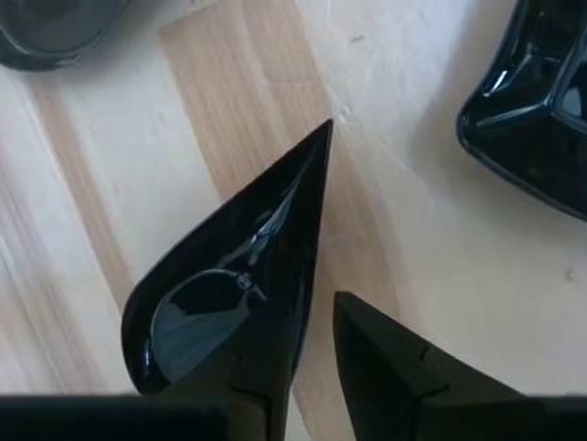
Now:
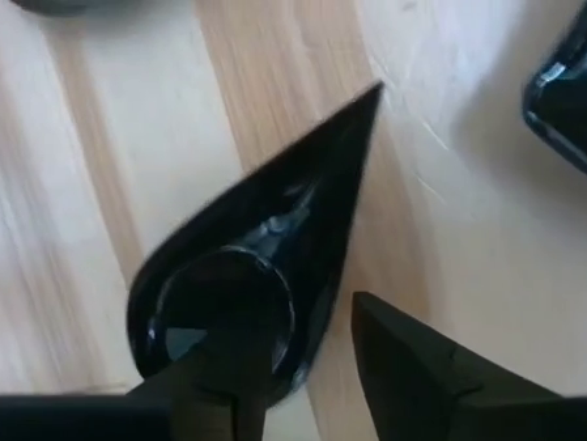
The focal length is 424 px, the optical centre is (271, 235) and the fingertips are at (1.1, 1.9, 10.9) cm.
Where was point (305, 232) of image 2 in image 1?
[279, 251]
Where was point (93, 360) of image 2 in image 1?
[94, 381]
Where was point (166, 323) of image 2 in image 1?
[158, 344]
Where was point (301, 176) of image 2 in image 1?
[270, 202]
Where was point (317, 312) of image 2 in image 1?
[295, 321]
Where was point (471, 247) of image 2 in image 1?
[431, 254]
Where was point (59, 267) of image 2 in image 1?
[55, 297]
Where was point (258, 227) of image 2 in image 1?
[236, 250]
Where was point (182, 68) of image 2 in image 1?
[155, 108]
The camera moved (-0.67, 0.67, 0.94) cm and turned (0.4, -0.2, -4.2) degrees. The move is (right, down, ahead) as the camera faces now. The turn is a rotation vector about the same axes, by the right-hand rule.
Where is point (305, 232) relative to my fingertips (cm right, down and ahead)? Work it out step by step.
Same point in image 1: (279, 251)
Lens distortion: small
With the camera's turn undone = (279, 251) rotated by (-0.4, 0.2, 4.2) degrees = (279, 255)
Disparity in x = 279 - 305 = -26 px
Pixels from centre = 279 - 271 = 8 px
Depth = (focal length * move right - pixels from centre * move ahead) / disparity = (424 * (-0.67) - 8 * 0.94) / (-26) = (-284.08 - 7.52) / (-26) = -291.6 / (-26) = 11.2 cm
Right of the camera = (x - centre x) * depth / focal length = (305 - 271) * 11.2 / 424 = 0.9 cm
Down from the camera = (y - centre y) * depth / focal length = (232 - 235) * 11.2 / 424 = -0.1 cm
From the fingertips = (right, down, depth) - fingertips = (0.9, -0.1, 11.2) - (1.1, 1.9, 10.9) = (-0.2, -2.0, 0.3) cm
If I closed now, would that point be between the fingertips? maybe
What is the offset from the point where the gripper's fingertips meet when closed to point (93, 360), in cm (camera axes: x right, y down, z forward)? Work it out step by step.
Same point in image 1: (94, 381)
Lens distortion: small
With the camera's turn undone = (94, 381) rotated by (-0.4, 0.2, 4.2) degrees = (85, 371)
Disparity in y = 371 - 360 = 11 px
Pixels from centre = 371 - 235 = 136 px
Depth = (focal length * move down - pixels from centre * move ahead) / disparity = (424 * 0.67 - 136 * 0.94) / 11 = (284.08 - 127.84) / 11 = 156.24 / 11 = 14.2 cm
Right of the camera = (x - centre x) * depth / focal length = (93 - 271) * 14.2 / 424 = -6.0 cm
Down from the camera = (y - centre y) * depth / focal length = (360 - 235) * 14.2 / 424 = 4.2 cm
From the fingertips = (right, down, depth) - fingertips = (-6.0, 4.2, 14.2) - (1.1, 1.9, 10.9) = (-7.1, 2.3, 3.3) cm
If I closed now, would that point be between the fingertips? no
